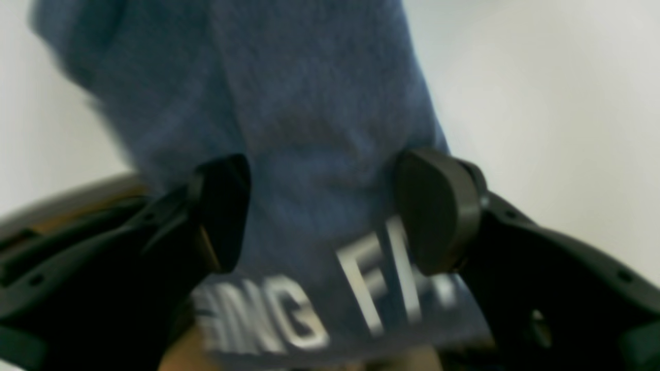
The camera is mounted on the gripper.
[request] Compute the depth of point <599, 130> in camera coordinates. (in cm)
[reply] roughly 11.5 centimeters
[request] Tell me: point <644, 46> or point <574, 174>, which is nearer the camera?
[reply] point <644, 46>
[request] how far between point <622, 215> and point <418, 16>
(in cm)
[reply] roughly 12.7 centimeters
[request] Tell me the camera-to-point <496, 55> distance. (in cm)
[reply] roughly 11.9 centimeters
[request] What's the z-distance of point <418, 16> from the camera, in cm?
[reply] roughly 12.5 centimeters
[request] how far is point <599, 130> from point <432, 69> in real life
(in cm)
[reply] roughly 7.4 centimeters
